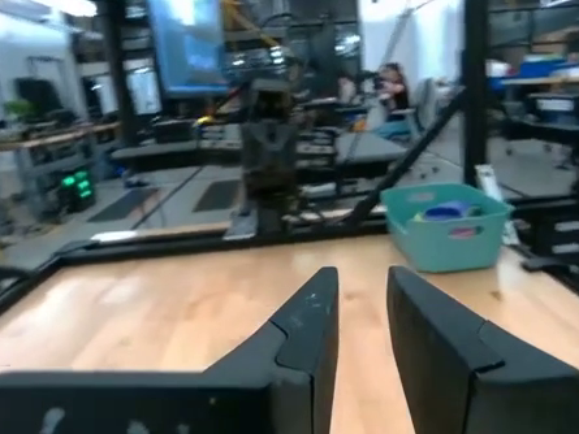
Query: I'd like to know which is nearer the camera: the point at (392, 280) or the point at (296, 125).
Result: point at (392, 280)
Query: Ranking the point at (471, 137) and the point at (206, 81) by distance from the camera, which comes out farther?
Result: point at (206, 81)
Query: Pick the nearer of the point at (119, 34) and the point at (441, 196).
Result: point at (441, 196)
Query: What depth does the camera see the point at (478, 302) at (cm)? Number only.
Result: 47
Query: If I drew a straight line from the point at (206, 81) to the point at (478, 302), how long would it be (cm)? Number only.
Result: 110
